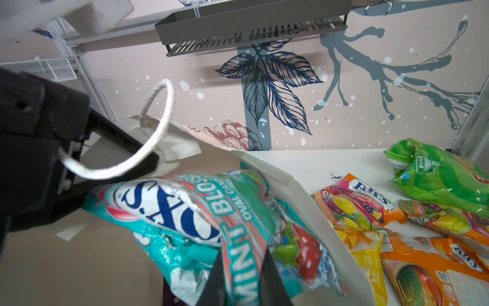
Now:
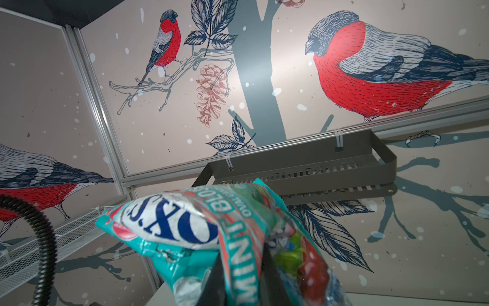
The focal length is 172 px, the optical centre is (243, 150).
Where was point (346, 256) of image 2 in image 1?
[294, 123]
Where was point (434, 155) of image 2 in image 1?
[382, 25]
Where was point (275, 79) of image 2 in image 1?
out of view
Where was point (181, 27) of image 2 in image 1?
out of view
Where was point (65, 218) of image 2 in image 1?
out of view
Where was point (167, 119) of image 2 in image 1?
out of view
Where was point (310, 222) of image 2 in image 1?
[270, 93]
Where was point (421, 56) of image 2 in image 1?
out of view
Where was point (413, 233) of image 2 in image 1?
[347, 101]
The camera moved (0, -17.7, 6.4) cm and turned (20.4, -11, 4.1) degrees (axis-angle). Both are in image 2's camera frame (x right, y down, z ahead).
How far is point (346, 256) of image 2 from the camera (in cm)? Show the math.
Match in image 1: (294, 123)
Lens distortion: small, but non-square pixels can throw off triangulation
Depth by eye: about 48.0 cm
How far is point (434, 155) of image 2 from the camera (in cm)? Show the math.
Match in image 1: (382, 25)
Lens distortion: small, but non-square pixels can throw off triangulation
Depth by eye: about 37.6 cm
